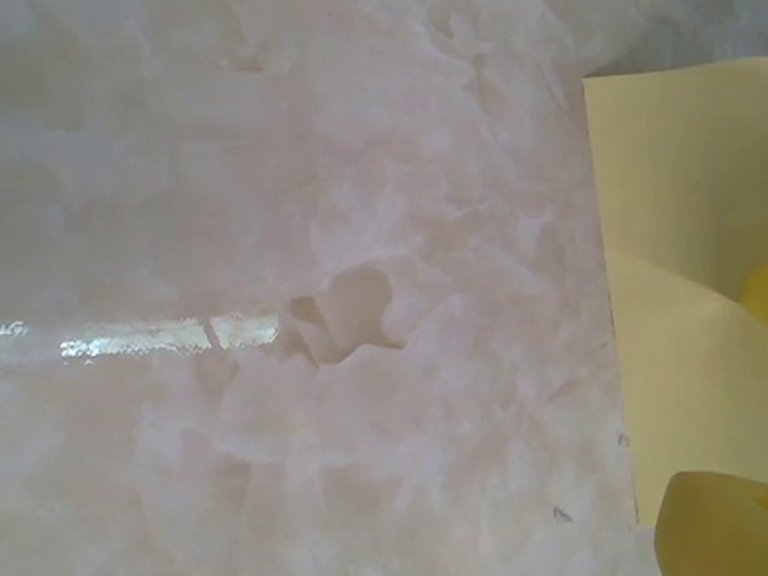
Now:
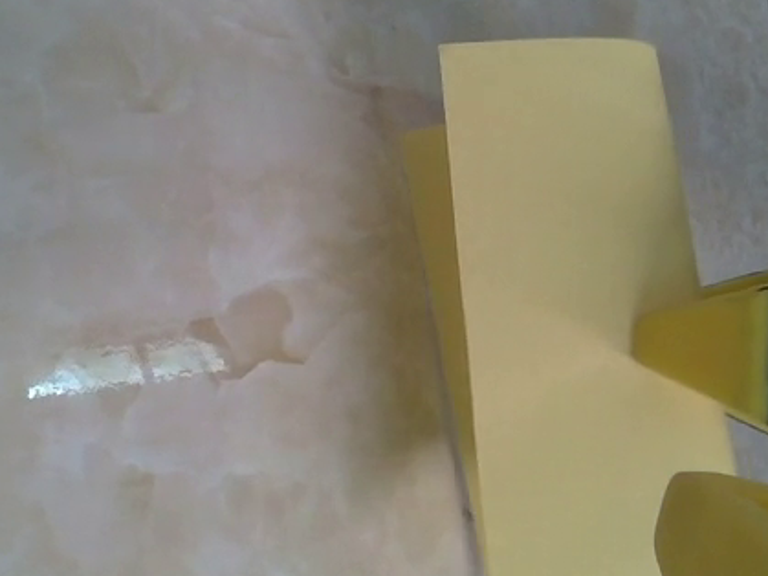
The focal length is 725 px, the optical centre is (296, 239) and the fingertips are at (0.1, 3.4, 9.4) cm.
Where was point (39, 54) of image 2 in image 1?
[140, 2]
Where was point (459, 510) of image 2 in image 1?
[551, 508]
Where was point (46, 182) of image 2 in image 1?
[146, 143]
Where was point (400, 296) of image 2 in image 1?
[498, 279]
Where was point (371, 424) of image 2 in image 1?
[467, 414]
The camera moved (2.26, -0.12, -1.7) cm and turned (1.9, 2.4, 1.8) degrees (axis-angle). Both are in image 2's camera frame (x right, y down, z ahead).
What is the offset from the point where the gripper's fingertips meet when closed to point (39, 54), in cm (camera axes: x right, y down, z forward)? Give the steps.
Same point in image 1: (140, 2)
Lens distortion: small
Without the rotation = (140, 2) rotated by (-1.9, -2.4, -1.8) degrees = (103, 32)
Parallax in x = 103 - 39 = 64 px
Pixels from centre = 103 - 296 = -193 px
Depth = (focal length * move right - pixels from centre * move ahead) / parallax = (725 * 2.26 - (-193) * (-1.7)) / 64 = (1638.5 - 328.1) / 64 = 1310.4 / 64 = 20.5 cm
Right of the camera = (x - centre x) * depth / focal length = (39 - 296) * 20.5 / 725 = -7.3 cm
Down from the camera = (y - centre y) * depth / focal length = (54 - 239) * 20.5 / 725 = -5.2 cm
From the fingertips = (right, down, depth) - fingertips = (-7.3, -5.2, 20.5) - (0.1, 3.4, 9.4) = (-7.4, -8.6, 11.1) cm
Would the fingertips close on that exact spot? no
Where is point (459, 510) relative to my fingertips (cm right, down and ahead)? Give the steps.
Same point in image 1: (551, 508)
Lens distortion: small
Without the rotation = (551, 508) rotated by (-1.9, -2.4, -1.8) degrees = (529, 524)
Parallax in x = 529 - 459 = 70 px
Pixels from centre = 529 - 296 = 233 px
Depth = (focal length * move right - pixels from centre * move ahead) / parallax = (725 * 2.26 - 233 * (-1.7)) / 70 = (1638.5 - (-396.1)) / 70 = 2034.6 / 70 = 29.1 cm
Right of the camera = (x - centre x) * depth / focal length = (459 - 296) * 29.1 / 725 = 6.5 cm
Down from the camera = (y - centre y) * depth / focal length = (510 - 239) * 29.1 / 725 = 10.9 cm
From the fingertips = (right, down, depth) - fingertips = (6.5, 10.9, 29.1) - (0.1, 3.4, 9.4) = (6.4, 7.5, 19.7) cm
Would the fingertips close on that exact spot? no
